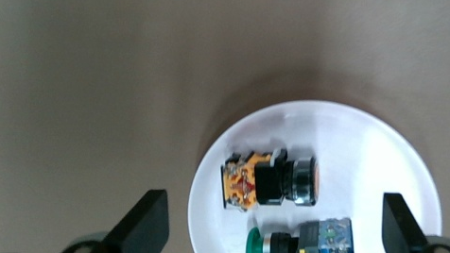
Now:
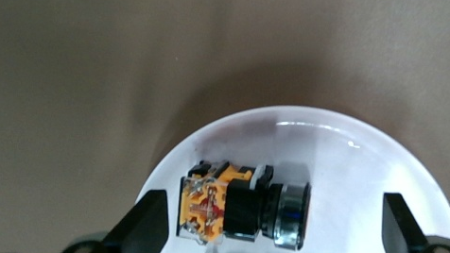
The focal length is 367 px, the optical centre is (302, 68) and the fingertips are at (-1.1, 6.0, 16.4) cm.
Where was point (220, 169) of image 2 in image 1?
[248, 156]
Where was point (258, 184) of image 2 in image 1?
[276, 162]
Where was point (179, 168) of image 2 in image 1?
[217, 161]
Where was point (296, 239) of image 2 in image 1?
[309, 198]
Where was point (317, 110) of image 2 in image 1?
[312, 102]
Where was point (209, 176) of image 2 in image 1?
[240, 162]
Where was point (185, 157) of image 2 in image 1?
[221, 152]
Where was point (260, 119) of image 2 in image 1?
[271, 115]
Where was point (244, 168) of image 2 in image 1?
[265, 153]
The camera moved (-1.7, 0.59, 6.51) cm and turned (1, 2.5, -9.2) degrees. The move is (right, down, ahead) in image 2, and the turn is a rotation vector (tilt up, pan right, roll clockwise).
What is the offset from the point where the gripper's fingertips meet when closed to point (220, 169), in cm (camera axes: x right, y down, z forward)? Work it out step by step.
Match in image 1: (248, 156)
Lens distortion: small
With the camera's turn undone = (248, 156) rotated by (-1, -2.5, 9.2) degrees = (217, 152)
Parallax in y = 152 - 169 = -17 px
Pixels from centre = 152 - 68 = 84 px
Depth = (focal length · move down - pixels from centre · move ahead) / parallax = (367 · 0.59 - 84 · 6.51) / (-17) = (216.53 - 546.84) / (-17) = -330.31 / (-17) = 19.4 cm
Right of the camera = (x - centre x) · depth / focal length = (220 - 302) · 19.4 / 367 = -4.3 cm
Down from the camera = (y - centre y) · depth / focal length = (169 - 68) · 19.4 / 367 = 5.3 cm
Offset = (right, down, depth) - fingertips = (-4.3, 5.3, 19.4) - (-1.1, 6.0, 16.4) = (-3.2, -0.7, 3.0) cm
Between the fingers? no
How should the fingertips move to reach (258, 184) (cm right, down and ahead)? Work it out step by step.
Match in image 1: (276, 162)
Lens distortion: small
With the camera's turn undone = (276, 162) rotated by (-1, -2.5, 9.2) degrees = (244, 163)
Parallax in y = 163 - 184 = -21 px
Pixels from centre = 163 - 68 = 95 px
Depth = (focal length · move down - pixels from centre · move ahead) / parallax = (367 · 0.59 - 95 · 6.51) / (-21) = (216.53 - 618.45) / (-21) = -401.92 / (-21) = 19.1 cm
Right of the camera = (x - centre x) · depth / focal length = (258 - 302) · 19.1 / 367 = -2.3 cm
Down from the camera = (y - centre y) · depth / focal length = (184 - 68) · 19.1 / 367 = 6.0 cm
Offset = (right, down, depth) - fingertips = (-2.3, 6.0, 19.1) - (-1.1, 6.0, 16.4) = (-1.2, 0.0, 2.7) cm
Between the fingers? no
